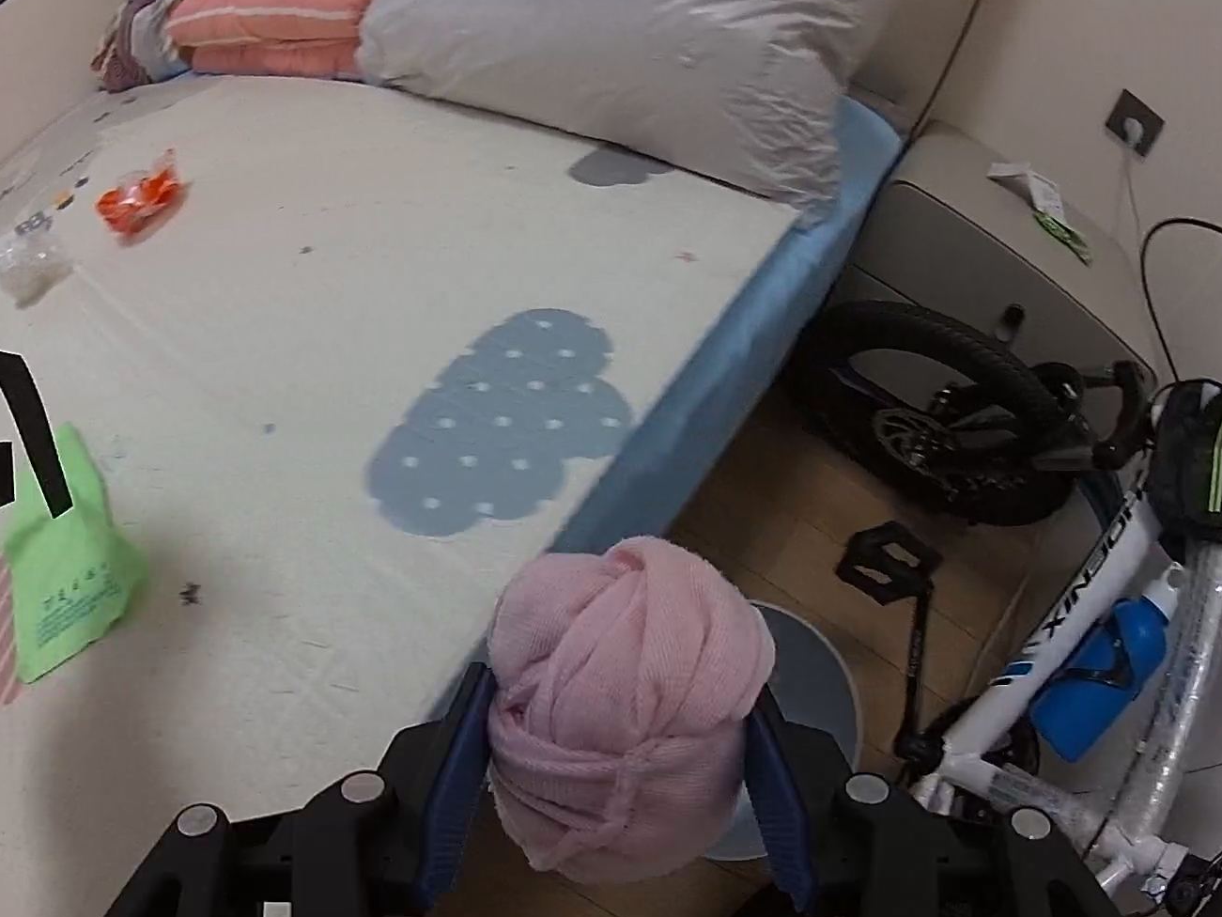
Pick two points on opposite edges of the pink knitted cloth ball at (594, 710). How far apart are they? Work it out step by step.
Actual size ≈ 4.8 cm
Edges: (489, 712), (751, 709)
Size in the image = √((751 - 489)² + (712 - 709)²) = 262 px
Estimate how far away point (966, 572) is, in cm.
83.7
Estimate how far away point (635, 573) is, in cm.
10.6
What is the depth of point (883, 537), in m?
0.464
